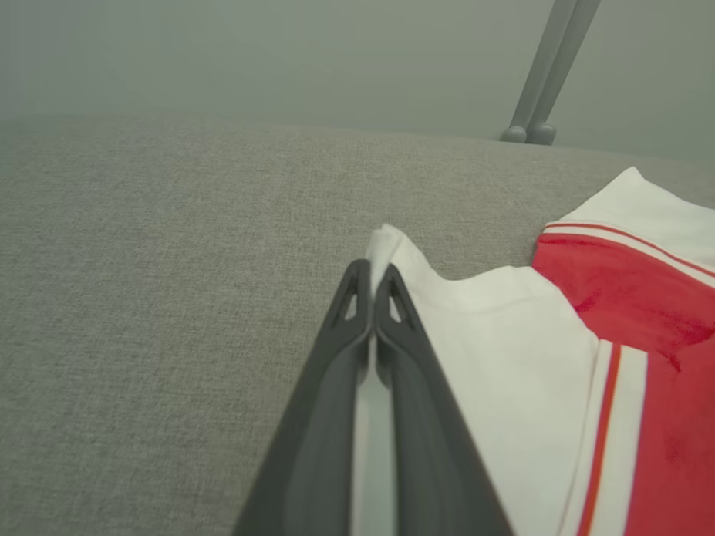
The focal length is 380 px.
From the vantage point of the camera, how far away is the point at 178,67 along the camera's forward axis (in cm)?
53.0

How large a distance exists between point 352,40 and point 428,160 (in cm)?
33.0

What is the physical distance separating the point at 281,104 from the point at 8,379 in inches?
20.57

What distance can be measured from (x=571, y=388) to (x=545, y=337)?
0.070 ft

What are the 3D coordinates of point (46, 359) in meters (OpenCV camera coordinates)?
(-0.122, 0.036, 0.145)

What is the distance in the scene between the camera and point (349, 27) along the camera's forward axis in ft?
1.601

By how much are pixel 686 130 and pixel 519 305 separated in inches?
27.15

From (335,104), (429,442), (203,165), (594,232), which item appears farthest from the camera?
(335,104)

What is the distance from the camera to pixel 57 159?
0.239 m

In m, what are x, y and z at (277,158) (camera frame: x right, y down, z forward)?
(-0.055, -0.075, 0.254)

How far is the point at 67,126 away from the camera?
0.278m

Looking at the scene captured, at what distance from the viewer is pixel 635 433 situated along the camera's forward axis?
13.3 cm

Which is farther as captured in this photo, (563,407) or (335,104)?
(335,104)

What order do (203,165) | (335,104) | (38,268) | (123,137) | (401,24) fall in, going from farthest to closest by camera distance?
(335,104) > (401,24) > (123,137) > (203,165) > (38,268)

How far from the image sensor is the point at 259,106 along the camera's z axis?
57.3cm

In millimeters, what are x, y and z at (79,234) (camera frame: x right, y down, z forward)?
(-143, -18, 190)

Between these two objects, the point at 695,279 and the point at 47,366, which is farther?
the point at 695,279

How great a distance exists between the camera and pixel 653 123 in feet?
1.951

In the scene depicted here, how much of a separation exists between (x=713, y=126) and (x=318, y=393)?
0.836 metres

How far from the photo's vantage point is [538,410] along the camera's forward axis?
0.140m

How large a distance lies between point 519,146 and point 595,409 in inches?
8.98

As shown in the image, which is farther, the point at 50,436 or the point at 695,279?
the point at 695,279

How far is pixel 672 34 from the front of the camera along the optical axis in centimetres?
49.6
